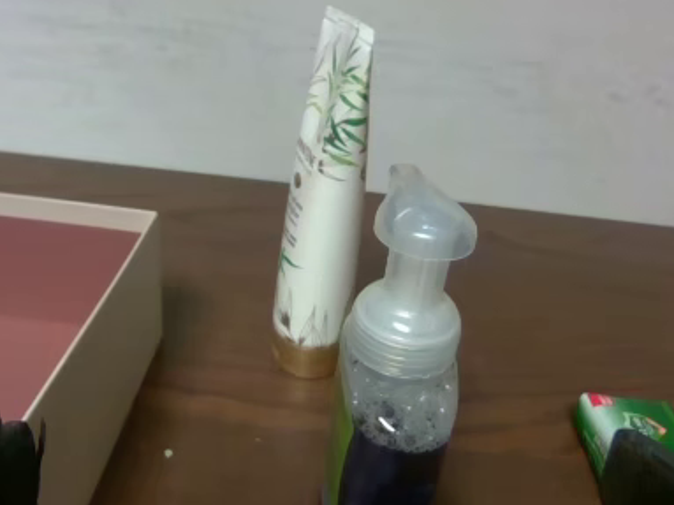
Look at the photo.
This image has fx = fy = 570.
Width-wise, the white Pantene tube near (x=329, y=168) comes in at 1.5 in.
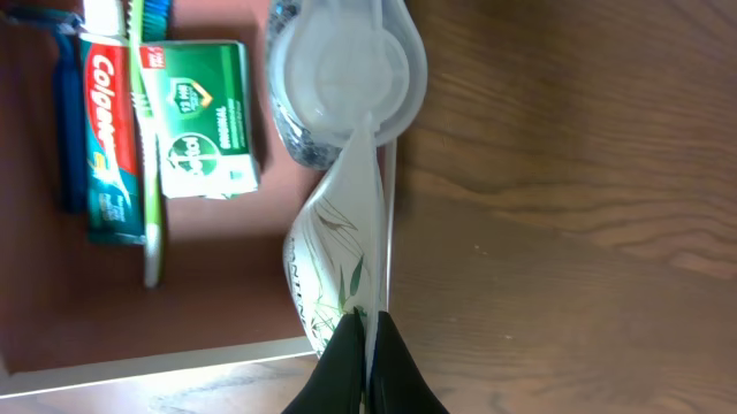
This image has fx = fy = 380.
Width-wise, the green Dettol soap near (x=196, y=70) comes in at 1.9 in.
